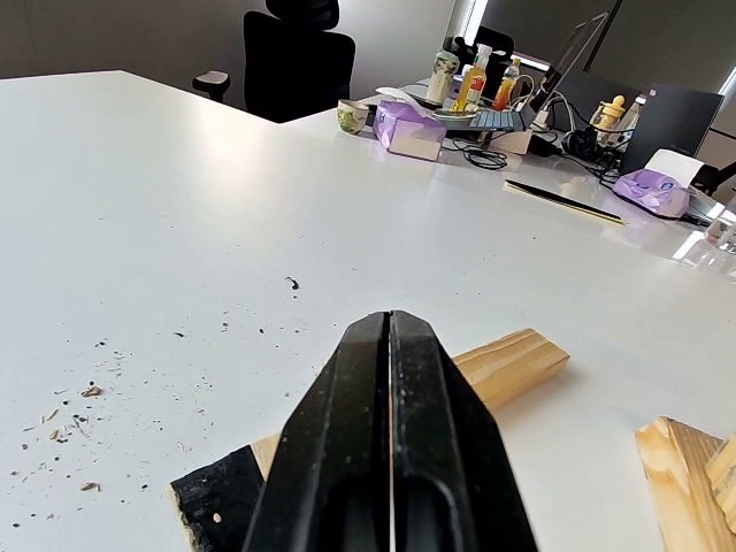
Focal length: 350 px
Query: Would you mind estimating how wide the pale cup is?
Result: 0.052 m
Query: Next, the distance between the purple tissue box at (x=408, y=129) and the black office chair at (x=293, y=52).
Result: 1.226 m
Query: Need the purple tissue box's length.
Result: 0.134 m
